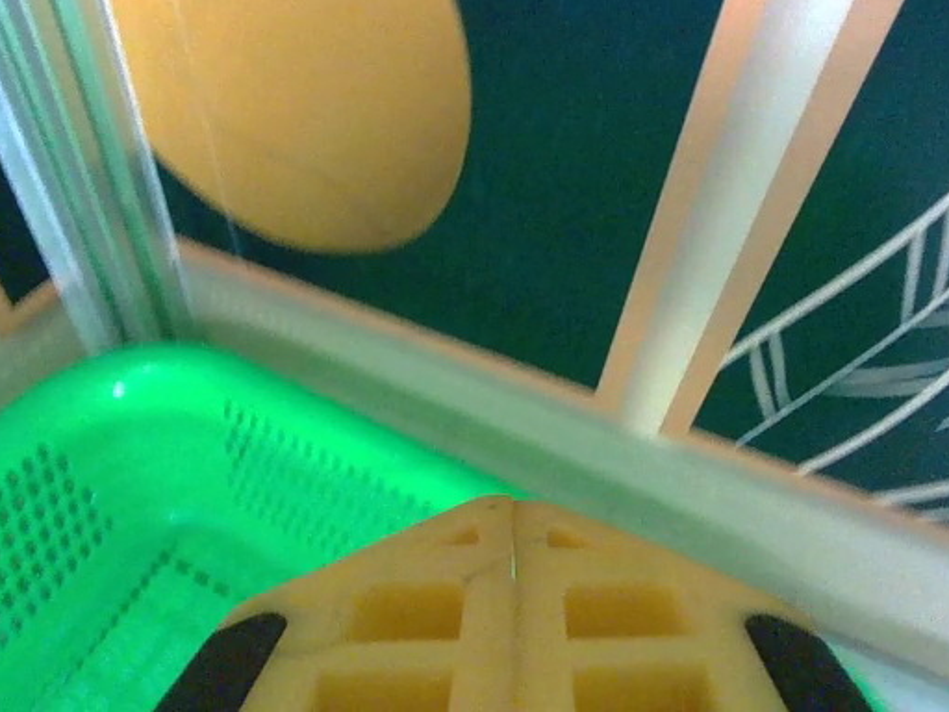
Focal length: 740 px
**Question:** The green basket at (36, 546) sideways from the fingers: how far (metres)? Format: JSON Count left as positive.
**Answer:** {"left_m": 0.199}

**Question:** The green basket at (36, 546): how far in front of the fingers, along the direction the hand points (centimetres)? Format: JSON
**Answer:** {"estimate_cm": 15.6}

